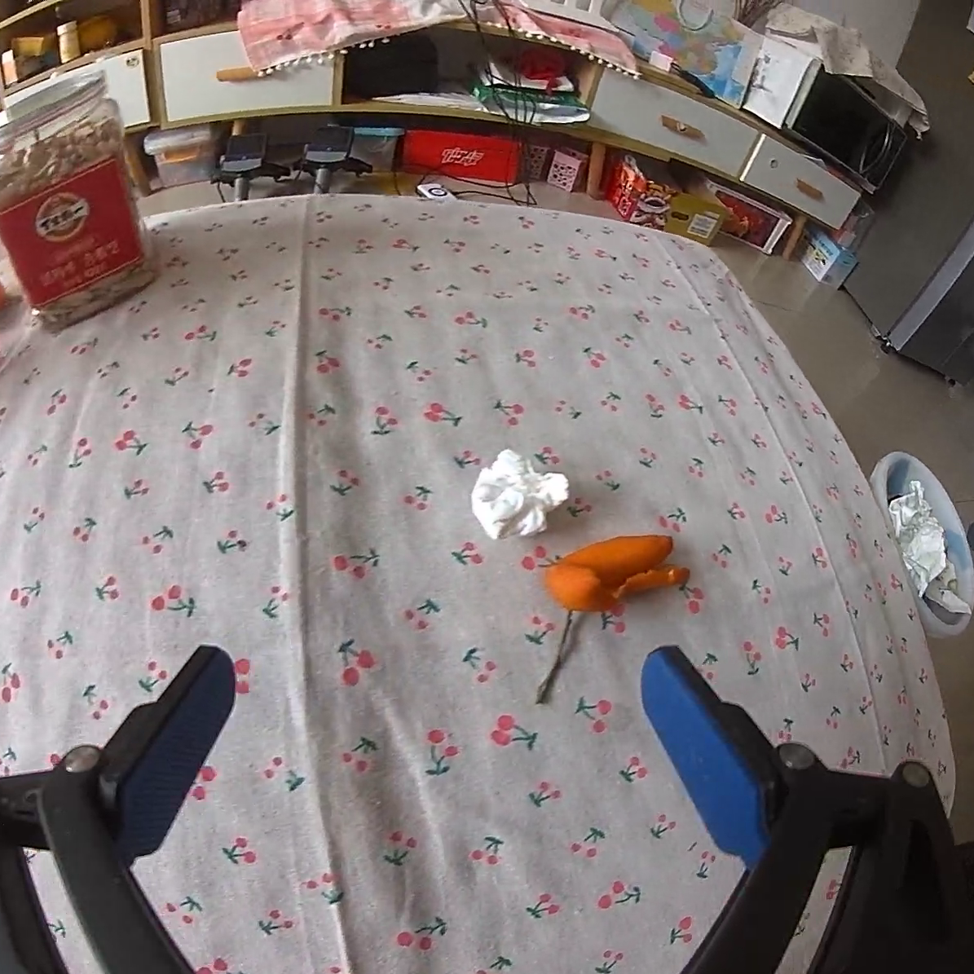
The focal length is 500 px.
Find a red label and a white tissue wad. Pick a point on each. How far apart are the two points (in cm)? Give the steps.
Red label: at (74, 233), depth ~ 19.3 cm
White tissue wad: at (513, 498), depth ~ 20.3 cm
Offset across the image ~ 27.8 cm
Depth offset = 20.3 - 19.3 = 1.0 cm
Total distance = sqrt(offset across the image**2 + depth offset**2) = sqrt(27.8**2 + 1.0**2) = 27.8 cm
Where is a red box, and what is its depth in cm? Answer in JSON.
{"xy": [432, 152], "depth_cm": 92.9}
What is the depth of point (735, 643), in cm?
20.4
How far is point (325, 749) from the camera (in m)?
0.161
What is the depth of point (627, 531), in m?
0.225
